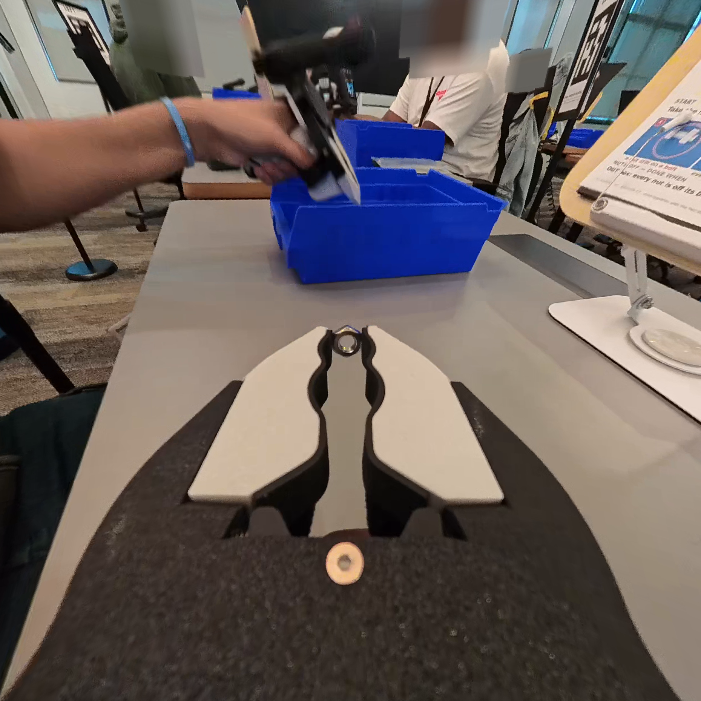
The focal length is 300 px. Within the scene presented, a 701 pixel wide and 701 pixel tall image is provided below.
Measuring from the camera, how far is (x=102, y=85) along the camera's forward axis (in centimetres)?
164.0

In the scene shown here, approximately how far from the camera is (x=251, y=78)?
3736 mm

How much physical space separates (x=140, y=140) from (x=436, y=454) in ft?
1.387

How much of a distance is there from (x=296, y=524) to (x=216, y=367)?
0.159 metres

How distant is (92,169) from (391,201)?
42.9 centimetres

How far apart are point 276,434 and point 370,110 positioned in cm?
527.0

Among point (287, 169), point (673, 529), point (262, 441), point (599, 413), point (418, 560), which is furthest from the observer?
point (287, 169)

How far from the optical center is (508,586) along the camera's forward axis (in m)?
0.046

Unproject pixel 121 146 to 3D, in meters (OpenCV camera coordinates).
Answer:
(-0.238, -0.210, 0.315)

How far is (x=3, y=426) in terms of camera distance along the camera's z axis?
1.126 ft

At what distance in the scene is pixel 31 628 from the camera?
140 millimetres

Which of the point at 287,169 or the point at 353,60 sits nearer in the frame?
the point at 353,60

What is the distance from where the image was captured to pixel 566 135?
99.6cm

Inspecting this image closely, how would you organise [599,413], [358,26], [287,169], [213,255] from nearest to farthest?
[599,413]
[358,26]
[287,169]
[213,255]

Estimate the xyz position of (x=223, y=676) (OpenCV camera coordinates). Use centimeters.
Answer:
(-1.6, 4.1, 3.8)

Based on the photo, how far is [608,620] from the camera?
0.046 m

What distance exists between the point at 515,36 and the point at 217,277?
6.524 metres

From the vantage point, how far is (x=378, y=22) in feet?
9.919

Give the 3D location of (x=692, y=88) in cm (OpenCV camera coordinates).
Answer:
(30.9, -23.6, 27.9)

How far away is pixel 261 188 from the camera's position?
69.3 cm

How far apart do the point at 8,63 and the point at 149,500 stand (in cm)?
539.1

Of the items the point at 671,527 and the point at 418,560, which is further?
the point at 671,527

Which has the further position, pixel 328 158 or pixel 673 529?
pixel 328 158
